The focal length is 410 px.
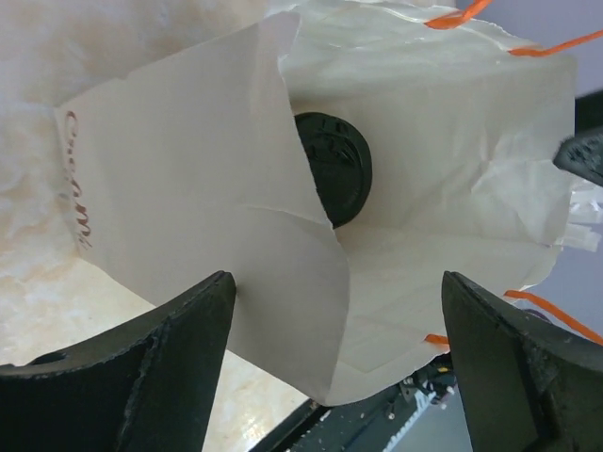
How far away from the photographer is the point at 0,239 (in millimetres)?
288

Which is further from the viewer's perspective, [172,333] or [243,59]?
[243,59]

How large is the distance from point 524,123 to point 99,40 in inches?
12.26

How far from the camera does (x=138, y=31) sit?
1.105 feet

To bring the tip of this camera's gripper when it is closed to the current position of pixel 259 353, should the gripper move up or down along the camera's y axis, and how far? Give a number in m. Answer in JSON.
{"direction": "down", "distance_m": 0.028}

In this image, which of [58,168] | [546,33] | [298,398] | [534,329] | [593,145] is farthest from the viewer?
[546,33]

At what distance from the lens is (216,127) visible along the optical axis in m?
0.146

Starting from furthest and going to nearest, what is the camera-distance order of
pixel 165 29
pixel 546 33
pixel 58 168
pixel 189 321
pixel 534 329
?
pixel 546 33 → pixel 165 29 → pixel 58 168 → pixel 189 321 → pixel 534 329

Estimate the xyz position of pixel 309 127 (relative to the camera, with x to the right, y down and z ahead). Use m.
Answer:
(0.007, -0.076, 0.315)

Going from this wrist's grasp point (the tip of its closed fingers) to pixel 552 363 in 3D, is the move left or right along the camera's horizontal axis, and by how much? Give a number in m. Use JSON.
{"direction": "right", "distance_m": 0.032}

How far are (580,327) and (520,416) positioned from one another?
84.9 centimetres

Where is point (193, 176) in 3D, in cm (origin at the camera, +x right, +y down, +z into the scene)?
(-4.2, -1.9, 16.3)

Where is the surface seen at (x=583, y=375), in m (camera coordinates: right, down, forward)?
(0.044, 0.023, 0.059)

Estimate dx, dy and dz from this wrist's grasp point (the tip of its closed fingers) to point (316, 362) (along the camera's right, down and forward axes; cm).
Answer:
(-0.8, 2.6, -1.4)

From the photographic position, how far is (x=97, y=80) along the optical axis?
0.320 meters

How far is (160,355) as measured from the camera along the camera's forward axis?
0.297ft

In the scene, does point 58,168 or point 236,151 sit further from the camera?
point 58,168

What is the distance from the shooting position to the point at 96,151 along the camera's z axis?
0.770 ft

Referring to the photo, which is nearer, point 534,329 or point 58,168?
point 534,329

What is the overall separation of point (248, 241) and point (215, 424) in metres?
0.312

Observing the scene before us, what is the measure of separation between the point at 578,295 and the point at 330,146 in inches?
26.76

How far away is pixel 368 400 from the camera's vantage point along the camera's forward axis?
0.523m

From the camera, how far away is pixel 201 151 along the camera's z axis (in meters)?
0.155

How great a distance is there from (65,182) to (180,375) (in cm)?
26.2

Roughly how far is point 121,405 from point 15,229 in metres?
0.273

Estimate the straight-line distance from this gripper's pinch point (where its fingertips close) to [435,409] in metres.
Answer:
0.583

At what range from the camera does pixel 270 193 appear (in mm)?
132
